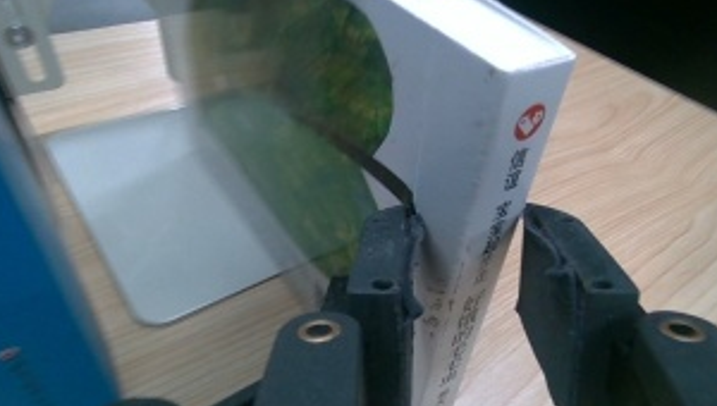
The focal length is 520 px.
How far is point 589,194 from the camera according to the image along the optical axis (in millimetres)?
259

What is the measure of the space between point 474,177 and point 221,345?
0.131 meters

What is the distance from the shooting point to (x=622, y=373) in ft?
0.233

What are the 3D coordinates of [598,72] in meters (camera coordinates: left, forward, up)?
(-0.180, 0.374, 0.098)

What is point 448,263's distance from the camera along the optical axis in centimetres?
9.5

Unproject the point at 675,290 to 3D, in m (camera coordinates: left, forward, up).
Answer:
(-0.139, 0.212, -0.038)

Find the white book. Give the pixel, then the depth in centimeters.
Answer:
(481, 158), 8.0 centimeters

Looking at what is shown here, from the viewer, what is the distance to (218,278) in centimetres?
20.2

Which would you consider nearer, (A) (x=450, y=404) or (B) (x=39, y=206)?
(B) (x=39, y=206)

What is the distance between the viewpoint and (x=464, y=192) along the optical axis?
8.5 centimetres

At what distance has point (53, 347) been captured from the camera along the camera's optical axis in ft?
0.428

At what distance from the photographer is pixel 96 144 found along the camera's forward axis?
262 millimetres

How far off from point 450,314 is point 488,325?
0.099m

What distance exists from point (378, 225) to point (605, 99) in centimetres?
30.9

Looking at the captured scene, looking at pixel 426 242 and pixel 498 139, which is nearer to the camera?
pixel 498 139

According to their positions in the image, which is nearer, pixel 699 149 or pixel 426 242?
pixel 426 242

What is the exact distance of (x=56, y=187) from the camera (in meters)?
0.241

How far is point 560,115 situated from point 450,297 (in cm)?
25.8
